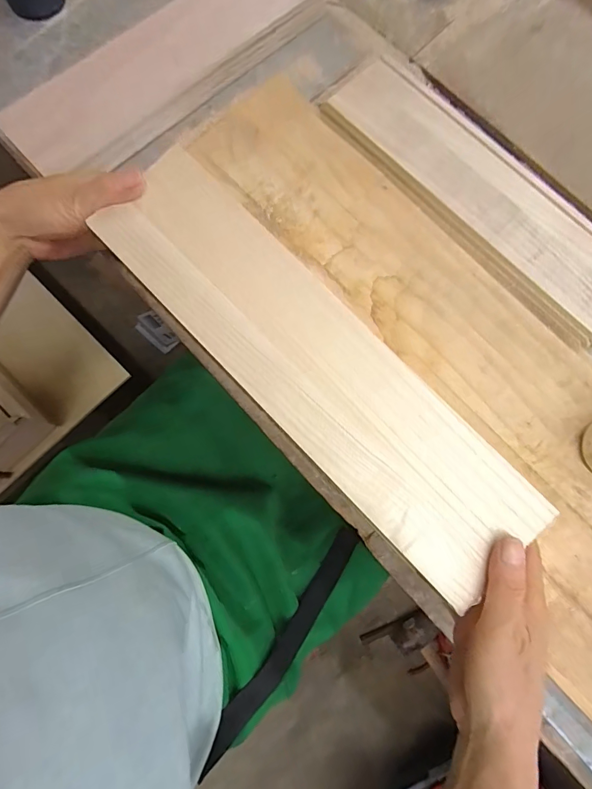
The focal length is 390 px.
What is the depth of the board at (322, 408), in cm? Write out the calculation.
Edge pixels: (150, 166), (526, 542)
True span ≈ 38.4 cm
Apparent span = √((526 − 150)² + (542 − 166)²) = 532 px
Distance from the camera = focal length × true span / apparent span = 390 × 38.4 / 532 = 28.2 cm
